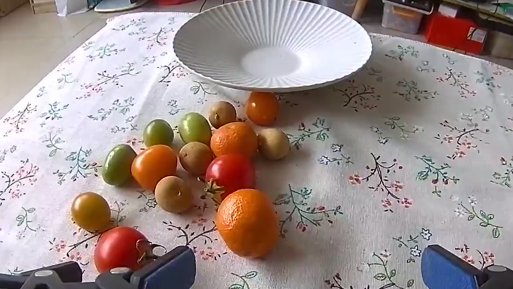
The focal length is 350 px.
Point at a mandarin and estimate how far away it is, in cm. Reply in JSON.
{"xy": [248, 222], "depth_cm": 19.1}
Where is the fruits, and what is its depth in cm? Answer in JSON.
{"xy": [231, 172], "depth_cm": 22.1}
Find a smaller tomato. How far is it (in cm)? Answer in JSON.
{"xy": [90, 211], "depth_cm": 20.1}
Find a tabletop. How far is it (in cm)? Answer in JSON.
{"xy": [476, 177], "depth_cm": 27.5}
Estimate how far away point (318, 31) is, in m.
0.375
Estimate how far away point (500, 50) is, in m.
1.109
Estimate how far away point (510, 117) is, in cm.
34.3
